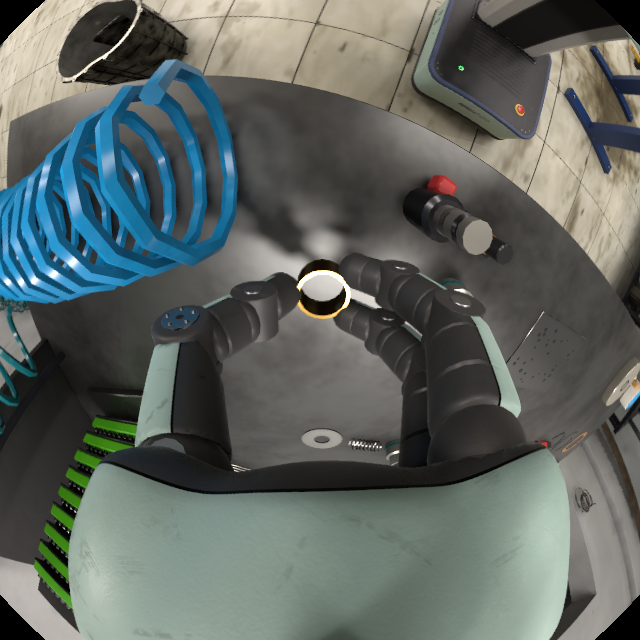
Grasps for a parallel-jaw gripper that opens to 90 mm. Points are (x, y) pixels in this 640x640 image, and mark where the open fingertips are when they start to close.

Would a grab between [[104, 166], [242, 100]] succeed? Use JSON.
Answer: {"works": true}

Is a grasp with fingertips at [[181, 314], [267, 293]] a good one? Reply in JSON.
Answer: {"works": false, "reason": "misses"}

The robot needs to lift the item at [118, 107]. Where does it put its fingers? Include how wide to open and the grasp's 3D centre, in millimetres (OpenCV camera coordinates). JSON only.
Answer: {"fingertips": [[125, 232], [239, 231]], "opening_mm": 64, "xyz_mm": [-66, -40, 97]}

